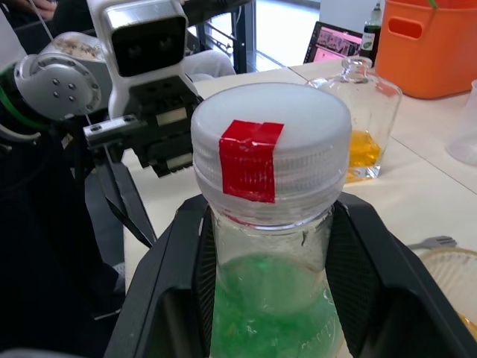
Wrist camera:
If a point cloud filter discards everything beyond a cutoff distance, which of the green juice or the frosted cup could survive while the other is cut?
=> the green juice
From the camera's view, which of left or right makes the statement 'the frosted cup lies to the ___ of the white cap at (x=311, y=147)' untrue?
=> left
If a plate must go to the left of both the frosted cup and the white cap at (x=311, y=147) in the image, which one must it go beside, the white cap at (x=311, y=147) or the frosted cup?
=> the white cap
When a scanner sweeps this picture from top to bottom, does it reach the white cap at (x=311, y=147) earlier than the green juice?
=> yes
